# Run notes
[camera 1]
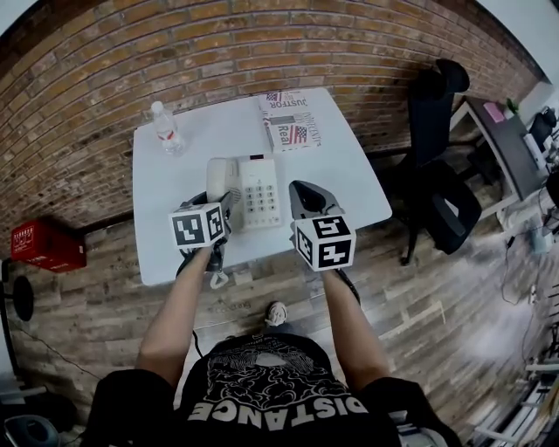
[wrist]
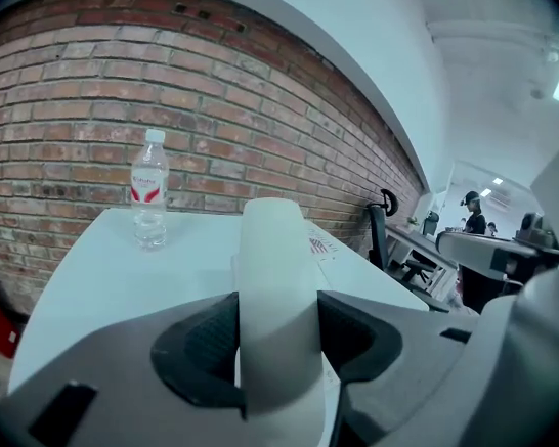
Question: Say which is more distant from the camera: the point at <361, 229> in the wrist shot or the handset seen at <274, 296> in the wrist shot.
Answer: the point at <361, 229> in the wrist shot

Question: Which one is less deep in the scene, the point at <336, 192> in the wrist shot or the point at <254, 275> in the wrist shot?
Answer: the point at <254, 275> in the wrist shot

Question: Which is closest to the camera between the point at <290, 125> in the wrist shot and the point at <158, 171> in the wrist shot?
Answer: the point at <158, 171> in the wrist shot

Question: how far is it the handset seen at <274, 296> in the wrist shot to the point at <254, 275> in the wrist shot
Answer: approximately 16 mm

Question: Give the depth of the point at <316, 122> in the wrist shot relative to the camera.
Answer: approximately 554 mm

